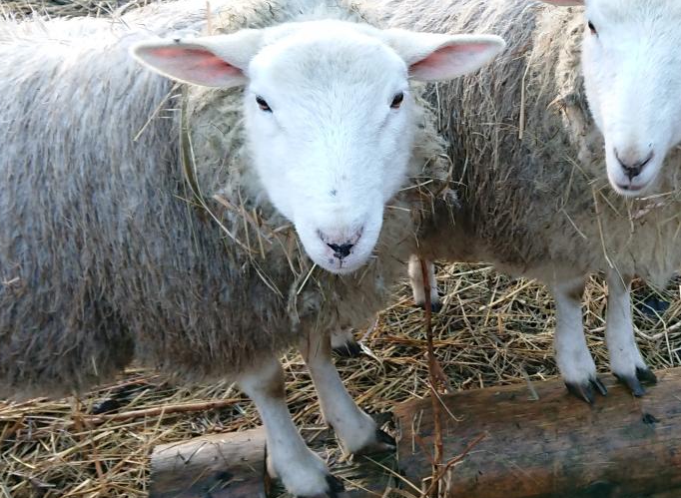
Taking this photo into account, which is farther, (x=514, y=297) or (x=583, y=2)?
(x=514, y=297)

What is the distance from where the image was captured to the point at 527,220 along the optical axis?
110 inches

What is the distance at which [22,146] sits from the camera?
2.51 meters

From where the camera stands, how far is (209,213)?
2.43 metres

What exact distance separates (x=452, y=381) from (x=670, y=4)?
1650mm

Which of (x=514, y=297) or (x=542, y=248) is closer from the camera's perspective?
(x=542, y=248)

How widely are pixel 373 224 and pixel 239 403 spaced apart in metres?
1.52

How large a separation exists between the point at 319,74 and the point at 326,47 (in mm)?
71

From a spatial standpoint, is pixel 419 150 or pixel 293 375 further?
pixel 293 375

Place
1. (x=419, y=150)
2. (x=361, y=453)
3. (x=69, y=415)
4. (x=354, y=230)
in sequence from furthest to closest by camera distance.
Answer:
(x=69, y=415), (x=361, y=453), (x=419, y=150), (x=354, y=230)

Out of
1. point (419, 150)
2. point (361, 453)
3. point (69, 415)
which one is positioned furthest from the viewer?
point (69, 415)

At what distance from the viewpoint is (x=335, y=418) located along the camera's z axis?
2895 mm

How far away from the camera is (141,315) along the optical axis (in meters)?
2.58

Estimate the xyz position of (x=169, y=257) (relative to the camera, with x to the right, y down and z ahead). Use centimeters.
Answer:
(-45, 2, 250)

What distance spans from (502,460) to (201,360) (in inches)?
35.5

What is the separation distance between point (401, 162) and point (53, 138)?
0.95 m

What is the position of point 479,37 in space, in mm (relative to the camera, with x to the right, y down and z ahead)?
(339, -515, 2273)

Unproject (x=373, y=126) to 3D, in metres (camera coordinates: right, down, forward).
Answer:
(0.08, -0.28, 2.14)

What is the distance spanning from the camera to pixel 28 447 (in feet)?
10.9

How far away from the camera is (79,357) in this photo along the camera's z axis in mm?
2662

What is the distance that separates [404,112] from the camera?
2296 mm

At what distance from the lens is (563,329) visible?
3054 mm

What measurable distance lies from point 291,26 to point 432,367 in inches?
41.4
